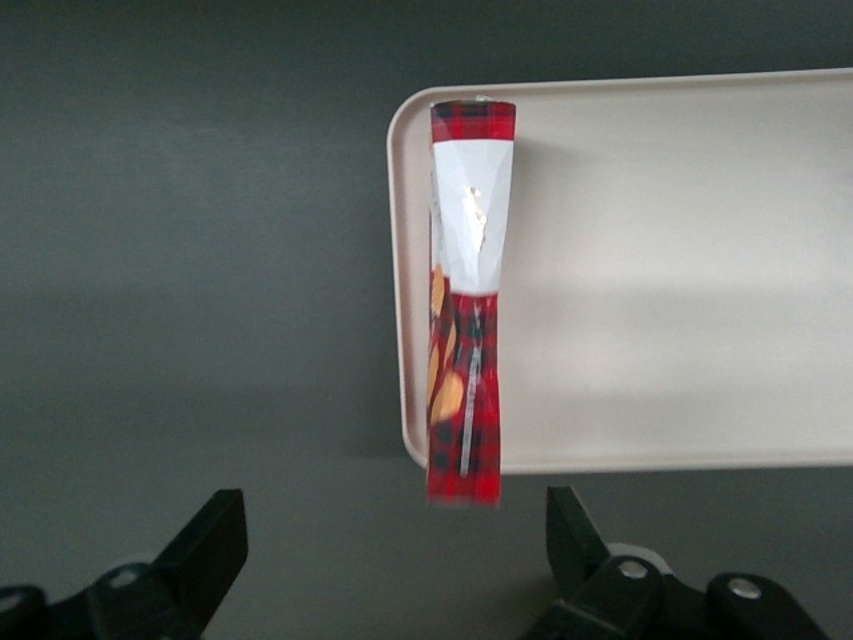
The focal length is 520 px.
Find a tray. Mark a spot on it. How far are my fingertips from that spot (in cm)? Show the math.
Where the fingertips would meet: at (392, 492), depth ~ 16.3 cm
Tray: at (676, 330), depth ~ 35.3 cm
Forward = object depth - fingertip depth = 35.3 - 16.3 = 19.0 cm
Right of the fingertips ~ 18.1 cm
Down from the fingertips ~ -5.0 cm
Distance = sqrt(forward**2 + right**2 + down**2) = sqrt(19.0**2 + 18.1**2 + (-5.0)**2) = 26.7 cm
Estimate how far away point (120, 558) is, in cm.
41.0
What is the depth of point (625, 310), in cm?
35.1
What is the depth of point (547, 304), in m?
0.352
